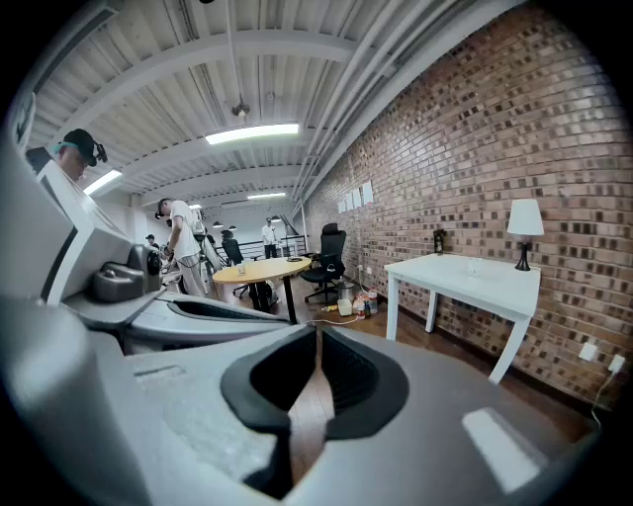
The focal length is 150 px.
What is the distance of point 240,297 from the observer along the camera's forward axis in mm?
2682

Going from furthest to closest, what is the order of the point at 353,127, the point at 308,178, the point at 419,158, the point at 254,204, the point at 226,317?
the point at 254,204 → the point at 308,178 → the point at 353,127 → the point at 419,158 → the point at 226,317

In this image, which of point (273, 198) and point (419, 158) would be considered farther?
point (273, 198)

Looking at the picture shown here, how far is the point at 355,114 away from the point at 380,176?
3.833ft

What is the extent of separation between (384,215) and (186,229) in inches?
92.29

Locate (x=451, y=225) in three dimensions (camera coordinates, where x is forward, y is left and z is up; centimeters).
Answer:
(93.3, -104.7, 20.1)

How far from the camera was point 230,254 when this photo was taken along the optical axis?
2494 mm

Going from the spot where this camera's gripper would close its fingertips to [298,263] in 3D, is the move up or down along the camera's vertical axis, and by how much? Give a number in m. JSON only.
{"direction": "down", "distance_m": 0.067}

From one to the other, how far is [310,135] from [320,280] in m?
2.571

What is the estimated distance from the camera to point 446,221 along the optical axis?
96.9cm

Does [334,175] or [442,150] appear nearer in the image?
[442,150]

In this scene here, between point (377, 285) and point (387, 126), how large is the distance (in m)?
2.049

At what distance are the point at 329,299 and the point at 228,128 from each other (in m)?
2.762

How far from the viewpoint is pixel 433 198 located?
104.6 centimetres

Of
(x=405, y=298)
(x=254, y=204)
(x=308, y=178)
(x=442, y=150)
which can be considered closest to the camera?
(x=442, y=150)

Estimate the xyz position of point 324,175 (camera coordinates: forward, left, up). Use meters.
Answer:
(3.469, -0.170, 1.891)

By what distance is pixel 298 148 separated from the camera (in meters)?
3.106

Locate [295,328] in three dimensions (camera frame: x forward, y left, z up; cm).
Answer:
(10.0, 1.7, -5.6)

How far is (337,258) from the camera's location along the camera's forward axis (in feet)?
7.135

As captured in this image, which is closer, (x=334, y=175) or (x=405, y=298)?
(x=405, y=298)

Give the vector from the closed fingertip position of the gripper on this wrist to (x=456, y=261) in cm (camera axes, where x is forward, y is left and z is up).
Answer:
(67.3, -92.5, -1.4)

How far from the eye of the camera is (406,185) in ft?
4.269

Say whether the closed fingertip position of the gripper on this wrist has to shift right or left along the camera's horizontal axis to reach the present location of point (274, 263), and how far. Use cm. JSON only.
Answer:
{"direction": "left", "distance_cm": 47.1}

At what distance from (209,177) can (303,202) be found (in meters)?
3.073

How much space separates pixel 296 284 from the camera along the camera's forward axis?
3.180 m

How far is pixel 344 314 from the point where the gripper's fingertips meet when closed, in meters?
1.853

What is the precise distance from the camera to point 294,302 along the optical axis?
229.9 centimetres
